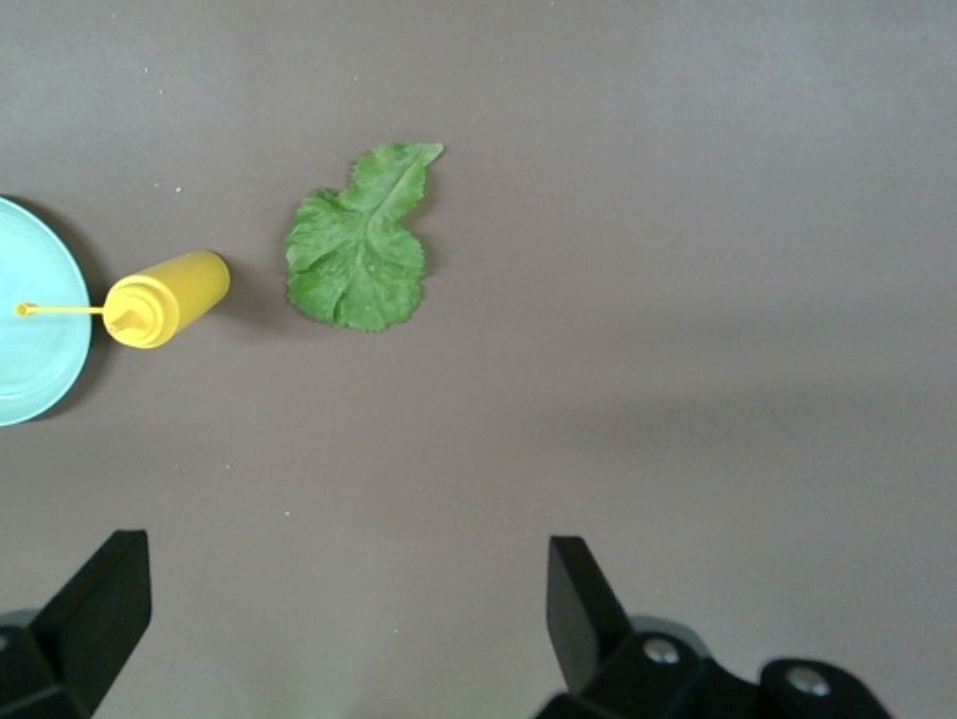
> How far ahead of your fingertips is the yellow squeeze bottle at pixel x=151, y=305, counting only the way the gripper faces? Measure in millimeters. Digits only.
261
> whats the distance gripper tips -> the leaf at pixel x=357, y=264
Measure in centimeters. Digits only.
39.7
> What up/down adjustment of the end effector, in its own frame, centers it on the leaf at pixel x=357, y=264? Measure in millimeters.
up: 46
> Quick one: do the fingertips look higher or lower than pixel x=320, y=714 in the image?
higher
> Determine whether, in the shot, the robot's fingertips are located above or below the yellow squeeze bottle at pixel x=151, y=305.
below
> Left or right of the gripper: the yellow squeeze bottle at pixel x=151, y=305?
left
